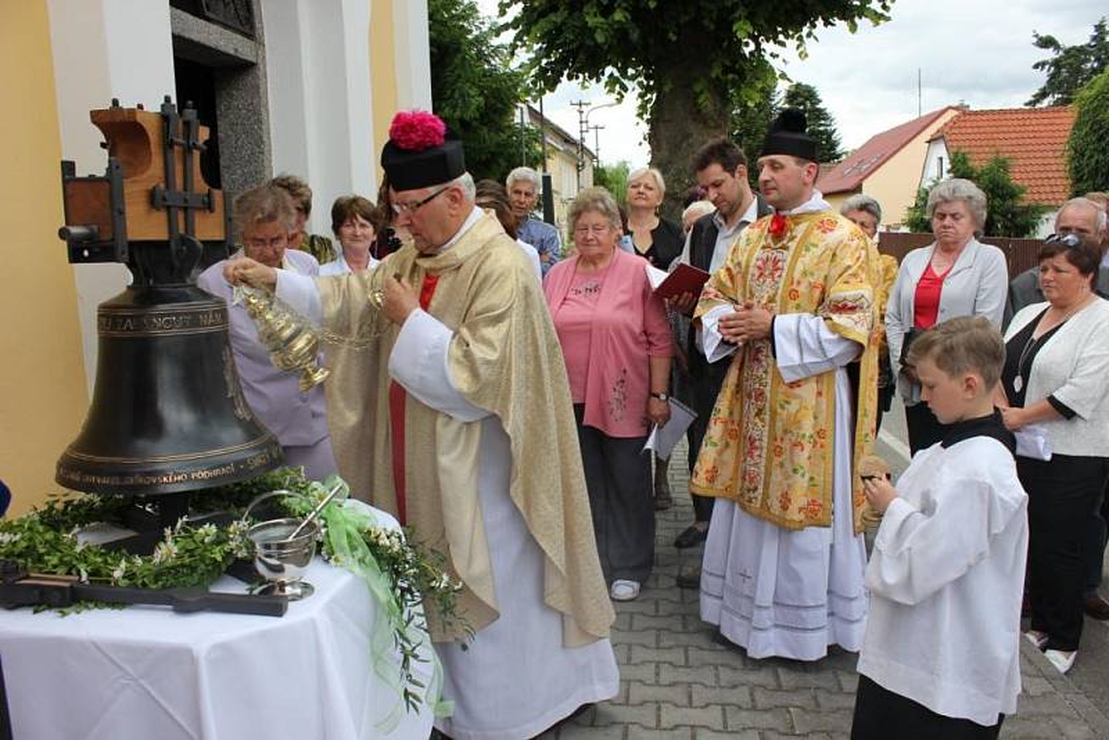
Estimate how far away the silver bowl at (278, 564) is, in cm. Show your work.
Endpoints: (289, 518), (289, 600)
Real span ≈ 16.5 cm
Apparent span = 600 - 518 = 82 px
Focal length ≈ 900 px
Distance = focal length * real span / apparent span = 900 * 16.5 / 82 = 181.1 cm
